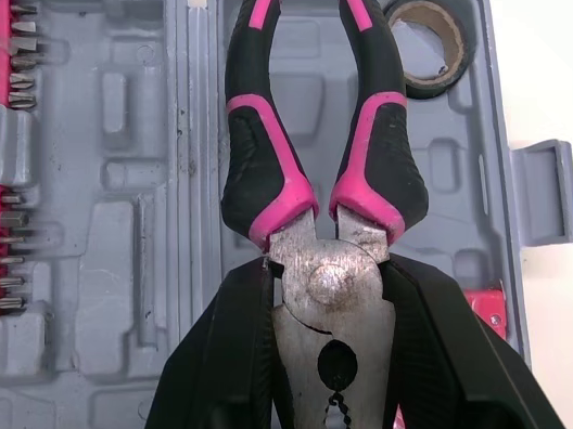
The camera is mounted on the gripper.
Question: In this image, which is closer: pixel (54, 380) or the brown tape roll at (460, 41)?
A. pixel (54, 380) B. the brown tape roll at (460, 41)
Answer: A

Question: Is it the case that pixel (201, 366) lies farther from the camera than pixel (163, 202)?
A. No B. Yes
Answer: A

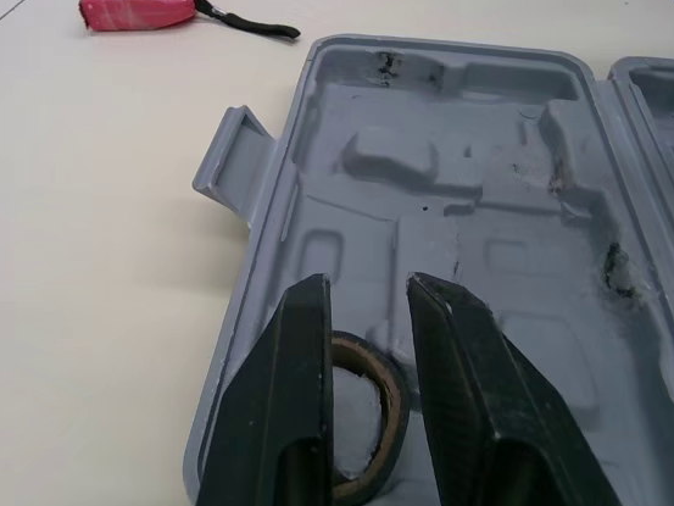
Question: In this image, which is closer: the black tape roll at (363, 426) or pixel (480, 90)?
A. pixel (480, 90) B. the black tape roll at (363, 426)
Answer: B

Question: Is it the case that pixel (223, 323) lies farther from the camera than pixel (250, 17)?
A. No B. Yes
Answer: A

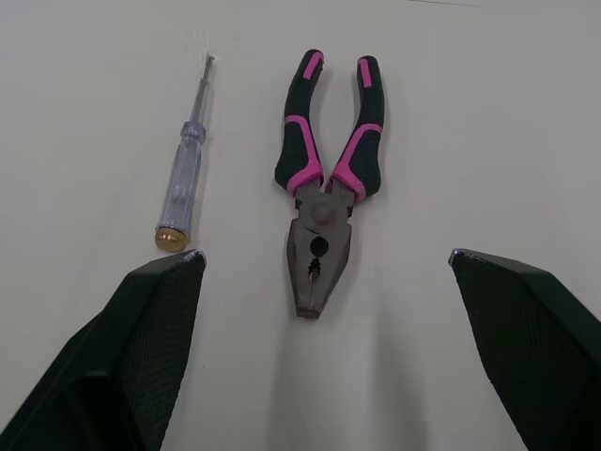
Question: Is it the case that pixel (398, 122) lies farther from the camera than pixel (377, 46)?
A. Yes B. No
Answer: B

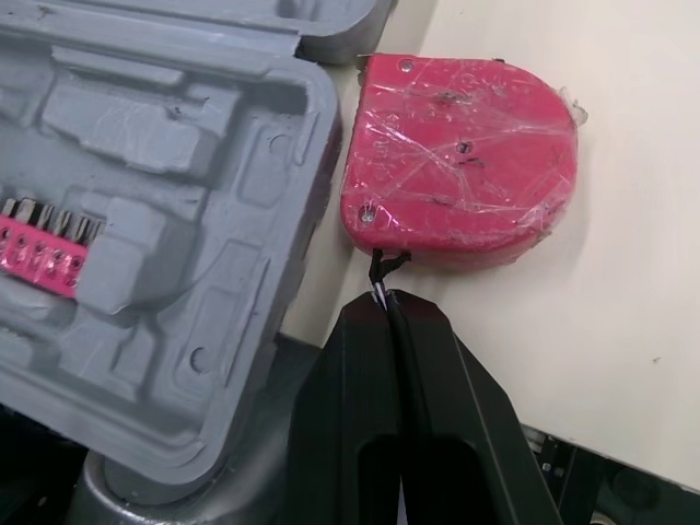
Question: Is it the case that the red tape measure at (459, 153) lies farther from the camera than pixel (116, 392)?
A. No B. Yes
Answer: A

